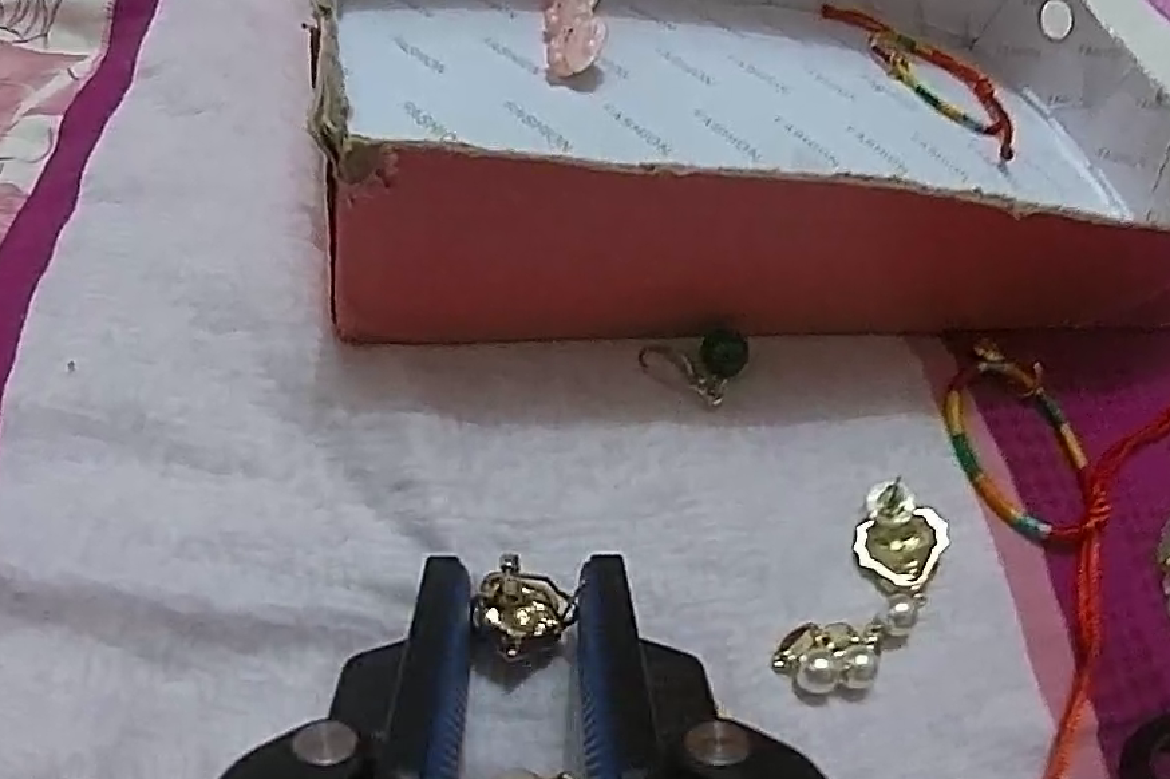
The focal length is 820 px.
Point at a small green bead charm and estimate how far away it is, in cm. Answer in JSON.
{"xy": [712, 356], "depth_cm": 15.9}
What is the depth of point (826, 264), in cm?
14.9
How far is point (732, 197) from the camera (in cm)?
13.1
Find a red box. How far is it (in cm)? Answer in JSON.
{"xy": [732, 260], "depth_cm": 14.5}
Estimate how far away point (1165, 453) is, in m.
0.167
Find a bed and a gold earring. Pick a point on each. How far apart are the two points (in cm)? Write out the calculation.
Bed: at (212, 336), depth ≈ 14.8 cm
Gold earring: at (526, 609), depth ≈ 12.1 cm
Gap across the image ≈ 7.3 cm
Depth gap = 14.8 - 12.1 = 2.7 cm
Straight-line distance = √(gap across the image² + depth gap²) = √(7.3² + 2.7²) = 7.8 cm
